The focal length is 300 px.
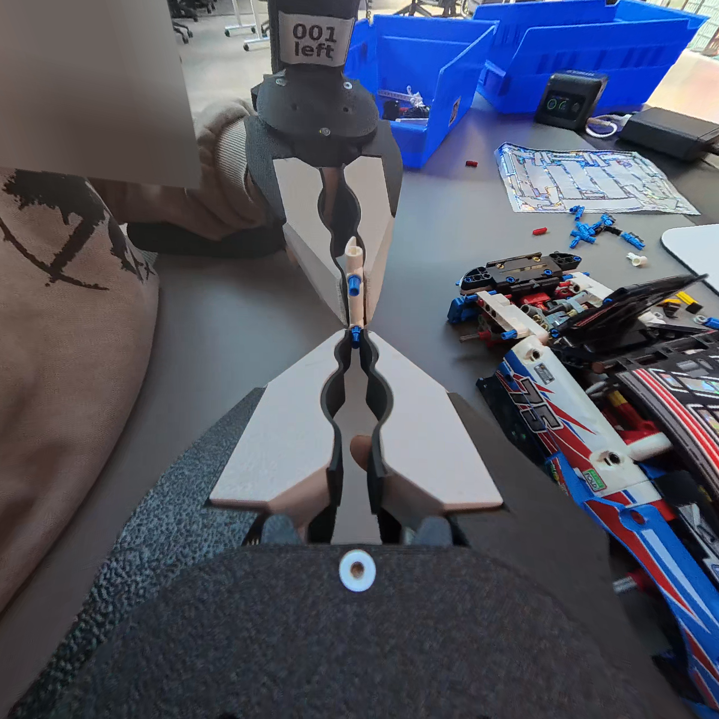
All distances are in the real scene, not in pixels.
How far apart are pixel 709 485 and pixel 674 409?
0.101ft

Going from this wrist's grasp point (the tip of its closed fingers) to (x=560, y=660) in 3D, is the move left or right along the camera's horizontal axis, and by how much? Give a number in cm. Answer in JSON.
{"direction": "right", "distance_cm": 2.7}

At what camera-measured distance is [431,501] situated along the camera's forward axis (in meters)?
0.064

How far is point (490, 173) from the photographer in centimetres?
40.3

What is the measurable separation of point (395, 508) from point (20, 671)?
0.208m

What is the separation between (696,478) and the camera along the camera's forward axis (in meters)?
0.122

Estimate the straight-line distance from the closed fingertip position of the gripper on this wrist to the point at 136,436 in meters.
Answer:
0.174

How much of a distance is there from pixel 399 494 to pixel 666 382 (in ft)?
0.497

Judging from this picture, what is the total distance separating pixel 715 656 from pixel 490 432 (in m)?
0.131

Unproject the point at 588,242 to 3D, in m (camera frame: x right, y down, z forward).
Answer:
(0.237, -0.121, 0.313)

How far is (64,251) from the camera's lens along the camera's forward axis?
19.4 centimetres

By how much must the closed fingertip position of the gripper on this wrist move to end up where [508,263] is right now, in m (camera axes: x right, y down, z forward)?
(0.120, -0.063, 0.091)

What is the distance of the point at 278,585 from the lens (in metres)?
0.048

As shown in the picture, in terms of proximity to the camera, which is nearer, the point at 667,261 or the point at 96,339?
the point at 96,339

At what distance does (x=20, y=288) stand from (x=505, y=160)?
0.512m

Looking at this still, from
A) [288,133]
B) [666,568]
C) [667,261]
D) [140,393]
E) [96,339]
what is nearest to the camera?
[666,568]

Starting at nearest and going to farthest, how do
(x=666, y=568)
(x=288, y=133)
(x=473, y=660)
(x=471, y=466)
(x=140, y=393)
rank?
(x=473, y=660) → (x=471, y=466) → (x=666, y=568) → (x=288, y=133) → (x=140, y=393)

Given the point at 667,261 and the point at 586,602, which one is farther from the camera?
the point at 667,261

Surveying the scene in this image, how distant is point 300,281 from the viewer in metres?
0.291

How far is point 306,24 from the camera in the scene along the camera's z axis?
0.516 ft

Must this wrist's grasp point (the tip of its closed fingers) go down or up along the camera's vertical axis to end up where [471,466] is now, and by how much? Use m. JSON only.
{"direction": "down", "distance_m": 0.040}

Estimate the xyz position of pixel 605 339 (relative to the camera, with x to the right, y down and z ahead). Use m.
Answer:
(0.146, -0.012, 0.179)

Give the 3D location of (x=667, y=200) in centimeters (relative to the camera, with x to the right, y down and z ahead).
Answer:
(36.1, -18.7, 35.4)

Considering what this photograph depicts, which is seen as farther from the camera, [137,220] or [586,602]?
[137,220]

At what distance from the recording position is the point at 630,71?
48.5cm

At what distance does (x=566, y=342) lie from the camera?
7.12 inches

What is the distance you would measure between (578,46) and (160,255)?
2.161 feet
